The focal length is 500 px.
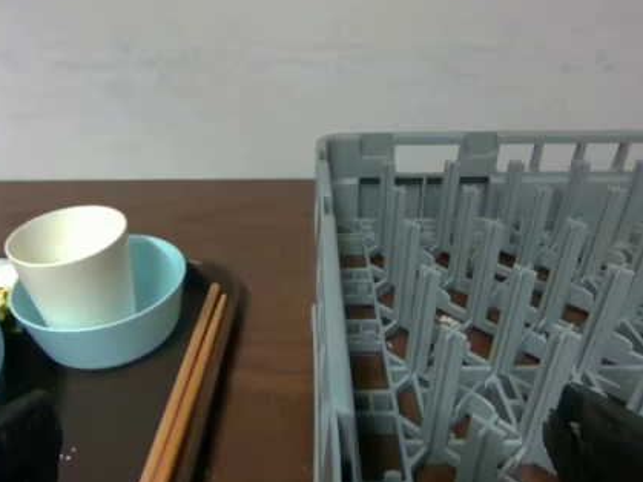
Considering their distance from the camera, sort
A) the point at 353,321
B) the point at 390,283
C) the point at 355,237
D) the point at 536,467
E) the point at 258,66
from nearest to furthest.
1. the point at 536,467
2. the point at 353,321
3. the point at 390,283
4. the point at 355,237
5. the point at 258,66

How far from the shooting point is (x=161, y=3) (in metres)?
0.527

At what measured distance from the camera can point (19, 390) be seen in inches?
12.27

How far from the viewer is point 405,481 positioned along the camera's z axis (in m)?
0.250

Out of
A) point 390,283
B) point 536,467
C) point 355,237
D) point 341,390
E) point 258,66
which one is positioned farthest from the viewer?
point 258,66

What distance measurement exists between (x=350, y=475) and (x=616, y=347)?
25.5cm

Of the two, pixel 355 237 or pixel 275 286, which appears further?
pixel 355 237

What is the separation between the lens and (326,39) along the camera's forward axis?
544 millimetres

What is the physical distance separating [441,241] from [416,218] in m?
0.045

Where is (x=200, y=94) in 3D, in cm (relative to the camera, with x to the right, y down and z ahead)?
(-14.1, -17.0, 57.3)

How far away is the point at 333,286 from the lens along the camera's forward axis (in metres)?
0.249

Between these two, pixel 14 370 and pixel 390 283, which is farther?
pixel 390 283

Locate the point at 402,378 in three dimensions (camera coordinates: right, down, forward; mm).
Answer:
(50, 84, 307)

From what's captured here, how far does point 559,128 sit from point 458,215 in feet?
0.763

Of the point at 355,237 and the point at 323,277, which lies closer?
the point at 323,277

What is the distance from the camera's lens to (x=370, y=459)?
0.266 m

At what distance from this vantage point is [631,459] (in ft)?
0.234

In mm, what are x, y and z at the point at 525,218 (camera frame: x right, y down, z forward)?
(180, -20, 450)

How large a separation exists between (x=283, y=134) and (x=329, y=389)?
449mm

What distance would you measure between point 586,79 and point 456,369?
46.3cm

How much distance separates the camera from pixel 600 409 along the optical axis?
8.1 centimetres

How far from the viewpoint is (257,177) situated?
62.3 centimetres

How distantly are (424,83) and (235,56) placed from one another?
0.213 meters
